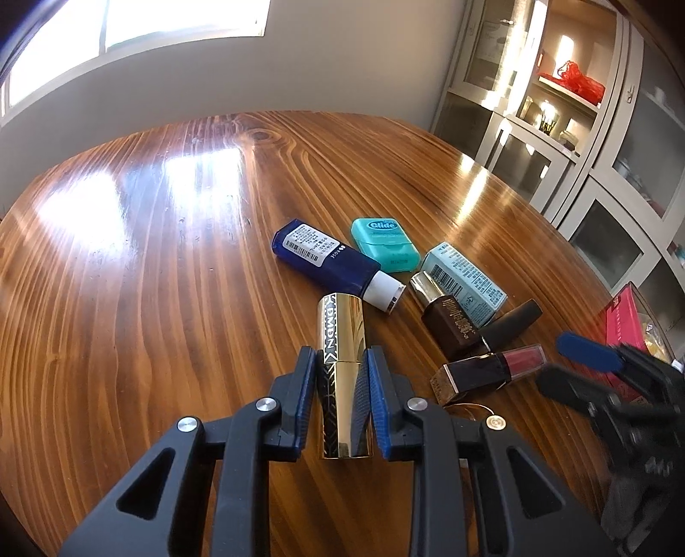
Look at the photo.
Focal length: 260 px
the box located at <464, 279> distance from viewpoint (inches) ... 6.4
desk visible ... true
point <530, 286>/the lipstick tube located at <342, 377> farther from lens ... point <530, 286>
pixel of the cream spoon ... not visible
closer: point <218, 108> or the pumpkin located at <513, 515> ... no pumpkin in this image
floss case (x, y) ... <382, 244>
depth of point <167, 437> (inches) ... 2.2
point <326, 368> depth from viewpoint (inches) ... 4.4
